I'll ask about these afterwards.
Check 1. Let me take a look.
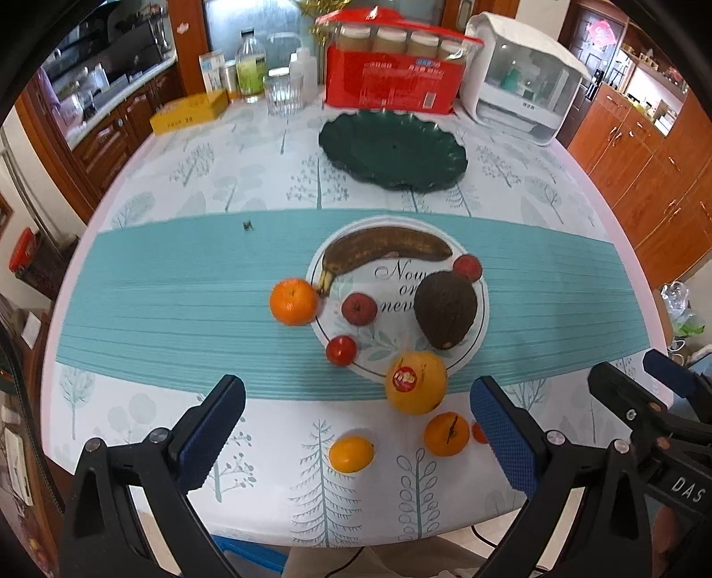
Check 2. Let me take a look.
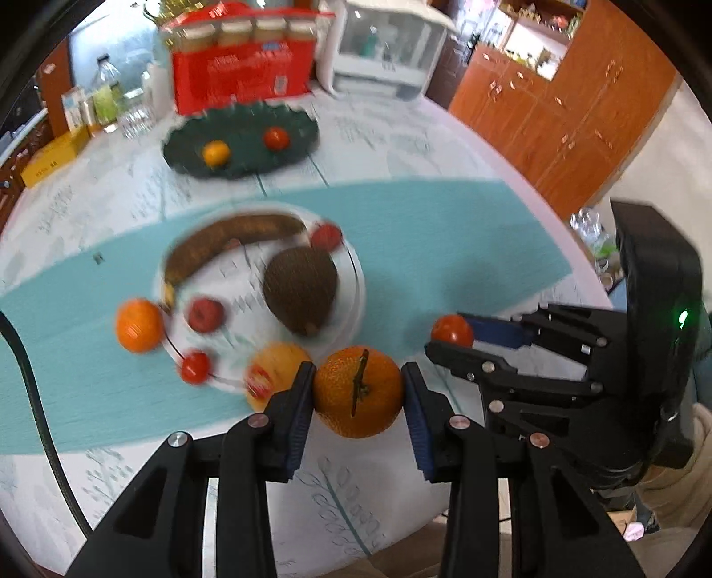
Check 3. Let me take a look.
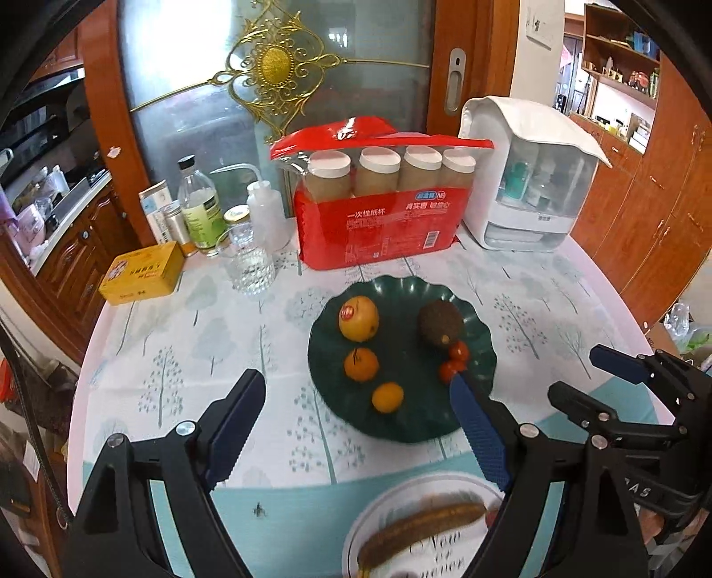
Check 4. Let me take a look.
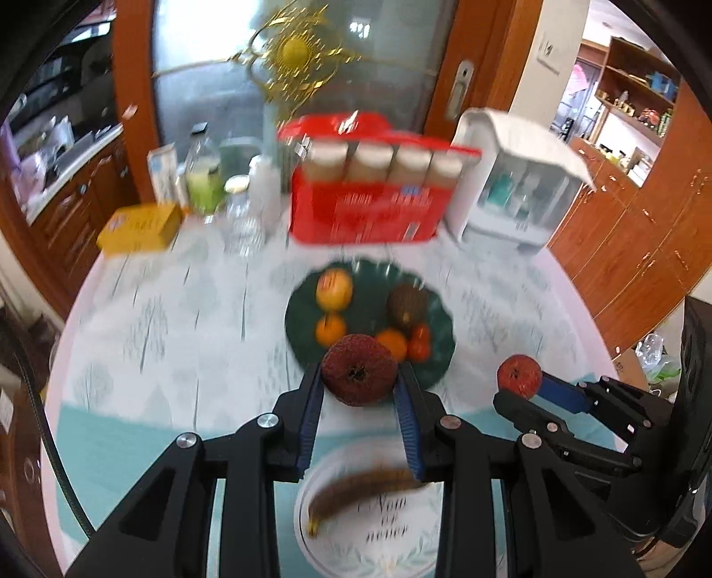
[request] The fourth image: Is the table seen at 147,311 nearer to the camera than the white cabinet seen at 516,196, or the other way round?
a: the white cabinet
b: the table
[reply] b: the table
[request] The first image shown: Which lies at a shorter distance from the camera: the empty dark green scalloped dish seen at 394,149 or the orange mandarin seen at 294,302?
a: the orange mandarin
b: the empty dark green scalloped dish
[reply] a: the orange mandarin
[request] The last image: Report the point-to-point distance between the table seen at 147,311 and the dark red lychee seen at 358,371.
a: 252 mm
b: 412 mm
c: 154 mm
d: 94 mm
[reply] b: 412 mm
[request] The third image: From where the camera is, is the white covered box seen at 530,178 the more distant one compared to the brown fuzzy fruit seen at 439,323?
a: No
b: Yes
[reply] b: Yes
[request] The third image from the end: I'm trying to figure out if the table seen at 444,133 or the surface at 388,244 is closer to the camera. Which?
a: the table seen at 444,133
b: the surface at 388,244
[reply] b: the surface at 388,244
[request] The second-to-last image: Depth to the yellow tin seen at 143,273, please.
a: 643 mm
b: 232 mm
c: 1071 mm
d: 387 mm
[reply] d: 387 mm
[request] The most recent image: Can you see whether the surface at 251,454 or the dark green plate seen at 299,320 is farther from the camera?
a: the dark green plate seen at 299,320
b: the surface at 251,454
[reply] a: the dark green plate seen at 299,320
